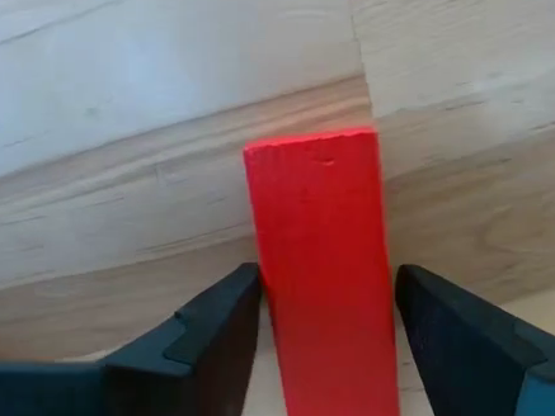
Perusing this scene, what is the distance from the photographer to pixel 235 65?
0.305 feet

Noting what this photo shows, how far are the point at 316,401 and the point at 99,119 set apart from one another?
0.284ft

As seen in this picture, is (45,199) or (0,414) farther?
(45,199)

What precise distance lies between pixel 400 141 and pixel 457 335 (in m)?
0.044

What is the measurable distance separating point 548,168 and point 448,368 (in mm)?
52

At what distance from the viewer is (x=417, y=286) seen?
0.093 m

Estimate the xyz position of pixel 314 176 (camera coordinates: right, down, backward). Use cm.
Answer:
(0.8, -0.6, -8.5)

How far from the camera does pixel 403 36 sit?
0.087m

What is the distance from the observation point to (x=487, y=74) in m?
0.088

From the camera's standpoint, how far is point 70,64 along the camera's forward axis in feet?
0.318

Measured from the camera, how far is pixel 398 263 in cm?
10.2

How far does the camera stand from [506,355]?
2.42 inches

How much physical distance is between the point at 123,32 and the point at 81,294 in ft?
0.225

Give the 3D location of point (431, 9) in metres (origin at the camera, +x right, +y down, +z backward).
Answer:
(0.033, -0.042, -0.085)

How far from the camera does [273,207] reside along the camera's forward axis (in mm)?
88

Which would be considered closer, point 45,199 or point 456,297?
point 456,297

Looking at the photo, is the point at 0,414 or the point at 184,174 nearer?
the point at 0,414

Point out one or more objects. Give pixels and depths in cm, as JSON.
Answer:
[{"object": "red bar", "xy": [316, 209], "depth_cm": 8.7}]
